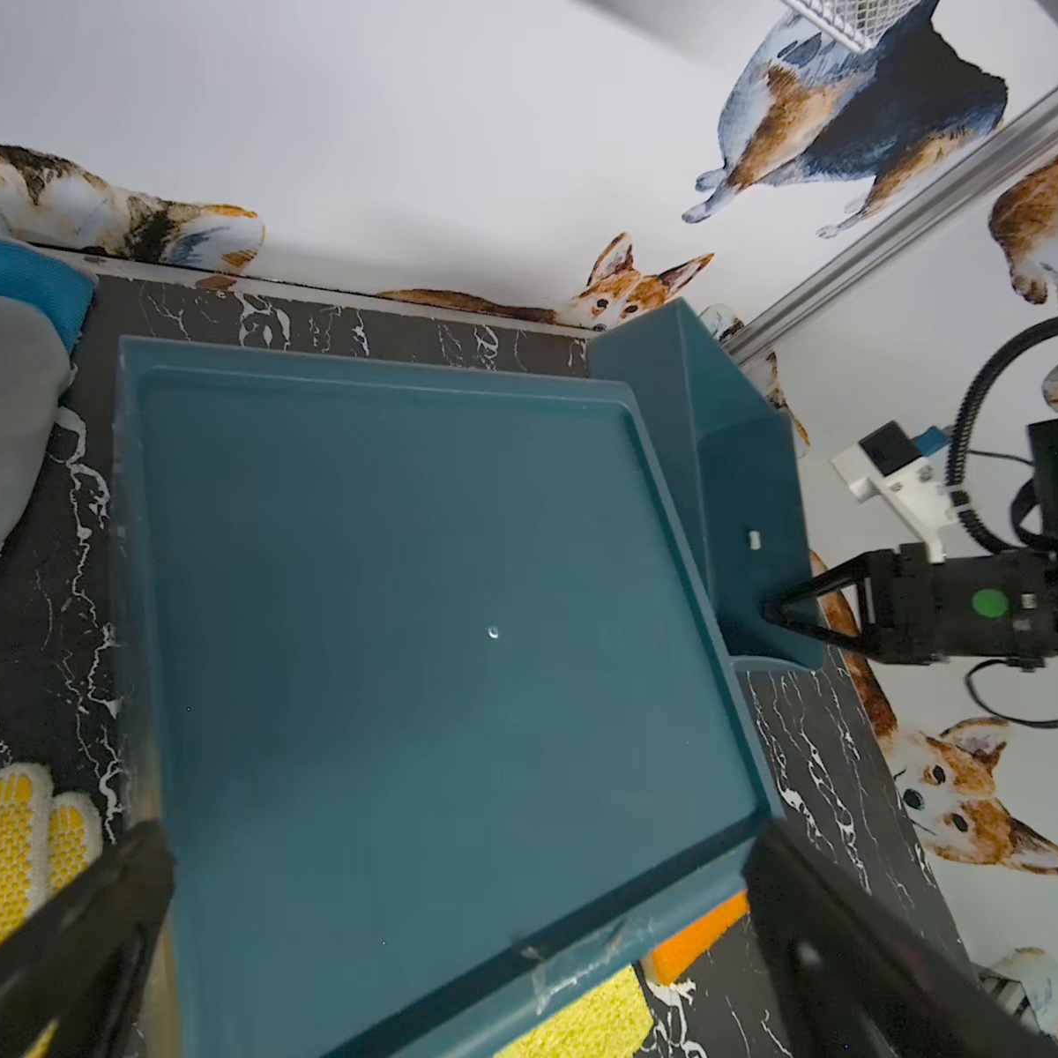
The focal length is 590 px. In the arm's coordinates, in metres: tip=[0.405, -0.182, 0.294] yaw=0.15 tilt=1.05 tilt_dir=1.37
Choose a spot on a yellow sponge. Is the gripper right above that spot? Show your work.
Yellow sponge: pixel (604, 1026)
Spot straight below the gripper: (339, 851)
Offset right in the image ≈ 0.246 m
Offset up in the image ≈ -0.091 m
Image right, in the arm's axes = (cos(yaw), sin(yaw)) = (cos(0.15), sin(0.15)) = (0.989, 0.149)
Image up, in the arm's axes = (-sin(yaw), cos(yaw)) = (-0.149, 0.989)
Move = offset right × image right + offset up × image up = 0.246 × (0.989, 0.149) + (-0.091) × (-0.149, 0.989) = (0.257, -0.053) m
Target = tip + move = (0.405, -0.182) + (0.257, -0.053) = (0.662, -0.235) m
Distance to move = √(0.257² + (-0.053)²) = 0.262 m
Lined up (within 0.02 m)? 0.262 ≥ 0.02, so no
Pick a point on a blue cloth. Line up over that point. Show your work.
Blue cloth: pixel (17, 273)
Spot straight below the gripper: (339, 851)
Offset right in the image ≈ -0.160 m
Offset up in the image ≈ 0.289 m
Image right, in the arm's axes = (cos(yaw), sin(yaw)) = (cos(0.15), sin(0.15)) = (0.989, 0.149)
Image up, in the arm's axes = (-sin(yaw), cos(yaw)) = (-0.149, 0.989)
Move = offset right × image right + offset up × image up = -0.160 × (0.989, 0.149) + 0.289 × (-0.149, 0.989) = (-0.201, 0.262) m
Target = tip + move = (0.405, -0.182) + (-0.201, 0.262) = (0.204, 0.080) m
Distance to move = √((-0.201)² + 0.262²) = 0.330 m
Lined up before the move (within 0.02 m)? 0.330 ≥ 0.02, so no
